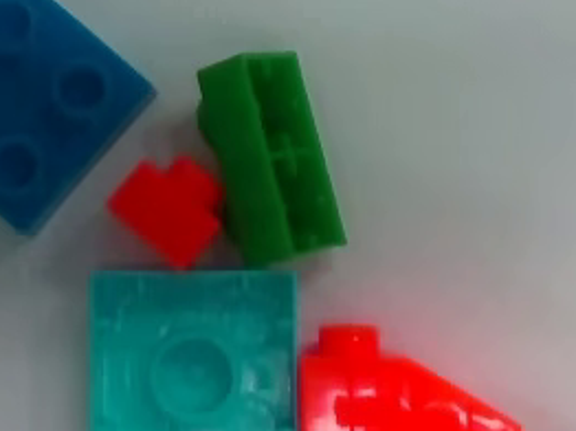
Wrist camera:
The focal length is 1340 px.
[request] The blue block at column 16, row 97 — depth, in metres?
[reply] 0.21
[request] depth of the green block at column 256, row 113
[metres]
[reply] 0.20
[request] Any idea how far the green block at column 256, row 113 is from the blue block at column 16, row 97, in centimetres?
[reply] 4
